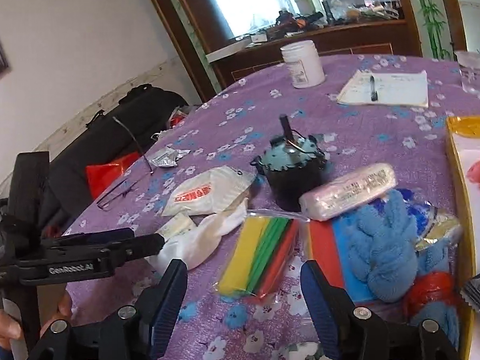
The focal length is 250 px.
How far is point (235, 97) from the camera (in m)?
0.66
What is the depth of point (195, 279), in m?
0.22
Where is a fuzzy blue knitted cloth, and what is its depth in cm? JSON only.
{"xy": [383, 243], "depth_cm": 11.5}
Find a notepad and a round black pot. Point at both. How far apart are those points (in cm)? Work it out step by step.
Notepad: pixel (386, 87), depth ≈ 38.8 cm
Round black pot: pixel (293, 172), depth ≈ 21.6 cm
Difference across the image ≈ 31.0 cm
Depth difference = 38.8 - 21.6 = 17.2 cm
Straight-line distance = √(difference across the image² + depth difference²) = √(31.0² + 17.2²) = 35.5 cm
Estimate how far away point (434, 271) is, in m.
0.11
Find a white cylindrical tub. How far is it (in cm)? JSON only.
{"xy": [302, 63], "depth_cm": 49.7}
